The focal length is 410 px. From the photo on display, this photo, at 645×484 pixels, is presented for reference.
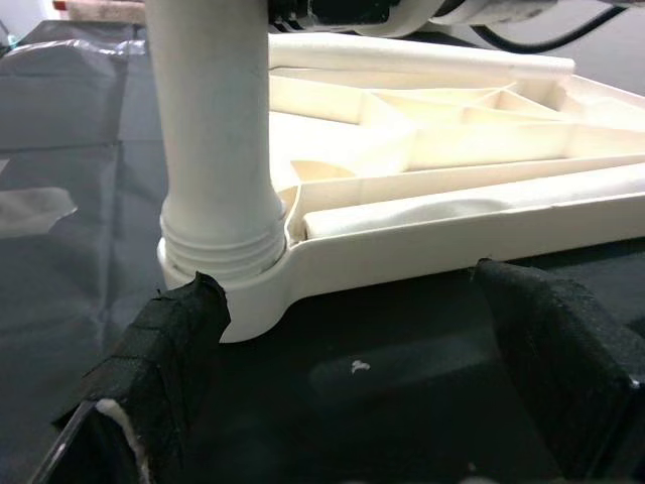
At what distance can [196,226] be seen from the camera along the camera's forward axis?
153mm

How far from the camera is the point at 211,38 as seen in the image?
0.115 m

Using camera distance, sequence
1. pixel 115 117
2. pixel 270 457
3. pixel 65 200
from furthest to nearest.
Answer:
pixel 115 117 → pixel 65 200 → pixel 270 457

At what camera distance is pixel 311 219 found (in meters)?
0.196

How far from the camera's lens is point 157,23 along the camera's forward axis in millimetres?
116

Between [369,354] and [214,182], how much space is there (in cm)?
10.0

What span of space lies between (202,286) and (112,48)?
2.025 ft

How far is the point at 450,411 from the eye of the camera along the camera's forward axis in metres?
0.167

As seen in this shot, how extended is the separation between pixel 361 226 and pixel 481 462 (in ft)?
0.343

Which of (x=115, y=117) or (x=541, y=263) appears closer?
(x=541, y=263)

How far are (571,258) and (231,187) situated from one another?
0.195 metres

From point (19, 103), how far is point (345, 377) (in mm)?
406

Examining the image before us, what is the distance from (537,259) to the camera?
21.9cm

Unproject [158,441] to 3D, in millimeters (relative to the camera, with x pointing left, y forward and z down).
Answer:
(27, 68, 32)

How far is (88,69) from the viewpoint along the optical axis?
0.487 meters

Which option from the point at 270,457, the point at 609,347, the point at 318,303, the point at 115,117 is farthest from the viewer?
the point at 115,117

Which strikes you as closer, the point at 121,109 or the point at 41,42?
the point at 121,109

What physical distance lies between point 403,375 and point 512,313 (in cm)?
9.8

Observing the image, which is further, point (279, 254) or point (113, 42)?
point (113, 42)

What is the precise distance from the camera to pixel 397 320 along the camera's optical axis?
0.201 m

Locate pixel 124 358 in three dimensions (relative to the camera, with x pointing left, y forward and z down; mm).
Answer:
(32, 66, 18)

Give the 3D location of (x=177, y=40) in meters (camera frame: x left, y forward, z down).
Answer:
(0.041, 0.116, -0.058)

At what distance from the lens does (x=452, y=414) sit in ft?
0.546
